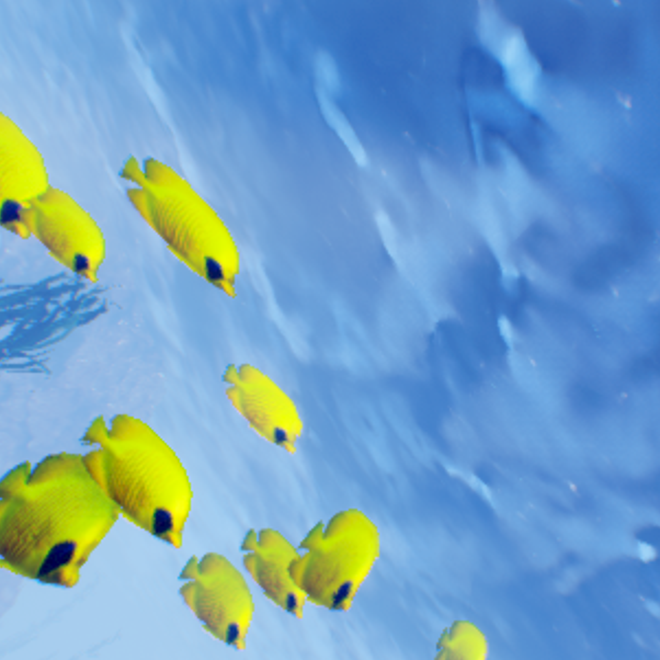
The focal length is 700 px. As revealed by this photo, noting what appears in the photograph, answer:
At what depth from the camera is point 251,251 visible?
18.6m

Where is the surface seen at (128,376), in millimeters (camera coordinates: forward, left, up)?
(28585, 7615, -1898)

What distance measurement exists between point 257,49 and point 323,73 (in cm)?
214

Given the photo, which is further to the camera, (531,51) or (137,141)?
(137,141)

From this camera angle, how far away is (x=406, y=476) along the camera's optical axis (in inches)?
659

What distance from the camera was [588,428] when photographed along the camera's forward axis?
1098cm

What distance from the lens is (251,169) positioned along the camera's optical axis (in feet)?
55.0

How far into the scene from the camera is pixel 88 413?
27.5 m

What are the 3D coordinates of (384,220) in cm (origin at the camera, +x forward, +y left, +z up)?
(1332, -110, 202)

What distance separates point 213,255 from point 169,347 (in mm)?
24745

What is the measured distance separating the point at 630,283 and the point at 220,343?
15.9 metres

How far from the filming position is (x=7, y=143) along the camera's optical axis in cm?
406

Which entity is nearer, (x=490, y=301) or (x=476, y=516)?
(x=490, y=301)

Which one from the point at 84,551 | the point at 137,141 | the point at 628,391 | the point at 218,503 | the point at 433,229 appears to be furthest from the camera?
the point at 218,503

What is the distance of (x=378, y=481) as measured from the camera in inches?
712

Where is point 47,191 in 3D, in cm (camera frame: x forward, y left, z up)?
(417, 151, 74)

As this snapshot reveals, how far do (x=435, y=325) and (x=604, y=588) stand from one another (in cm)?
588

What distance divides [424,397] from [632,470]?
16.6ft

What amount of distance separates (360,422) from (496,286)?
7.06m

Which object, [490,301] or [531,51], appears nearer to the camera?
[531,51]

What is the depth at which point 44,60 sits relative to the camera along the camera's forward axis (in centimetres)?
2519

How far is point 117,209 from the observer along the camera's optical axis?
25.8 meters

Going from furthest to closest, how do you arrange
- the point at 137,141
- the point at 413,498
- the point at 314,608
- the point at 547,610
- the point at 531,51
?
1. the point at 314,608
2. the point at 137,141
3. the point at 413,498
4. the point at 547,610
5. the point at 531,51
